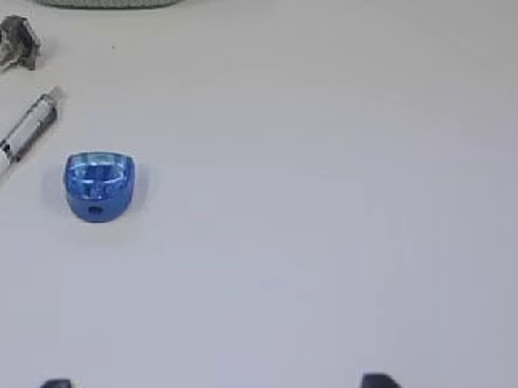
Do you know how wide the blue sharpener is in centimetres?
3.6 cm.
